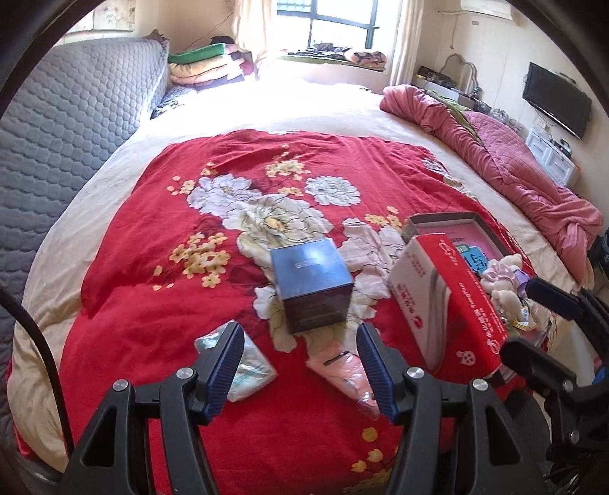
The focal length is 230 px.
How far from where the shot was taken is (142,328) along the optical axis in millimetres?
228

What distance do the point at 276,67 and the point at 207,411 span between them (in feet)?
9.727

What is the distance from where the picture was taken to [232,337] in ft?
0.336

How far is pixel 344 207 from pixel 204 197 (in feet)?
0.855

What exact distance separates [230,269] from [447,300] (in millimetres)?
265

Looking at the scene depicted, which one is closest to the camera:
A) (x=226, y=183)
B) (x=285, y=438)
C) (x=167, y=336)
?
(x=285, y=438)

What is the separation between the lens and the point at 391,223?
389 millimetres

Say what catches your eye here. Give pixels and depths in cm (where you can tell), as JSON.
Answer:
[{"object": "red floral blanket", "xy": [171, 297], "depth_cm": 26.3}, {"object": "red tissue pack", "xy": [445, 293], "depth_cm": 20.6}, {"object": "pink quilt", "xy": [514, 168]}, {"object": "pink soft packet", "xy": [343, 368], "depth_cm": 22.1}, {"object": "dark cube box", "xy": [310, 284], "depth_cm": 22.7}, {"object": "pale teal packet", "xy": [244, 362]}]

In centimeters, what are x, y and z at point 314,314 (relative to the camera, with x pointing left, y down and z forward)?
(-1.3, 5.2, 24.7)

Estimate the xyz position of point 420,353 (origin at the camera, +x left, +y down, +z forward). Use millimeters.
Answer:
(-144, 106, 245)

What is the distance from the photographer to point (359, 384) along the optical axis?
206 millimetres

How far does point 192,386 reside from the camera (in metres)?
0.069

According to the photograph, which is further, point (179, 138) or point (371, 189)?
point (179, 138)

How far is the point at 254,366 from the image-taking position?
8.48 inches

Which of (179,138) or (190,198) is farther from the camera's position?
(179,138)

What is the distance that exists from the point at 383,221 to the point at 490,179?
62.8cm

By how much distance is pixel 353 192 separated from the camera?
1.440 feet

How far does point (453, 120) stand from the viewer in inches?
28.76
